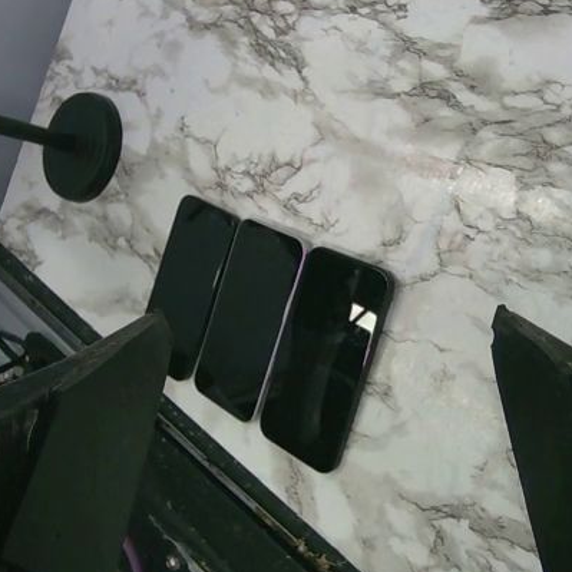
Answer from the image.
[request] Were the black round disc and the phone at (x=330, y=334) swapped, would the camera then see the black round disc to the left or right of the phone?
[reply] Right.
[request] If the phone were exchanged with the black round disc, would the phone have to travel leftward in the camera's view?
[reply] Yes.
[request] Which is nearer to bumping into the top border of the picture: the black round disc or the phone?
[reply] The black round disc.
